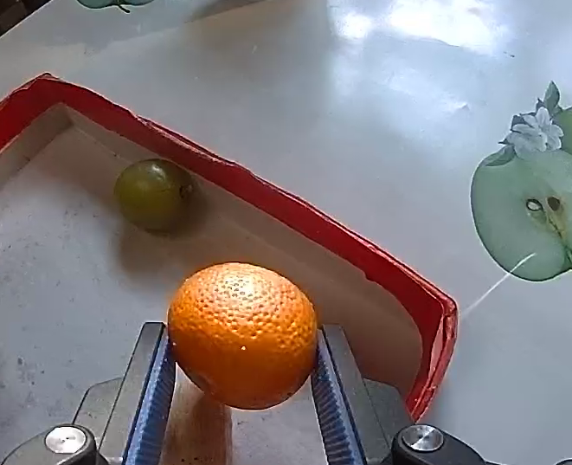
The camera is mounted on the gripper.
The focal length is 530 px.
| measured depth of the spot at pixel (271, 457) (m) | 0.14 |
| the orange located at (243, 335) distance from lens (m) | 0.10 |
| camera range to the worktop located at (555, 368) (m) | 0.14 |
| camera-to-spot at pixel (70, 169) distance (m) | 0.22 |
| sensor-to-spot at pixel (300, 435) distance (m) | 0.14 |
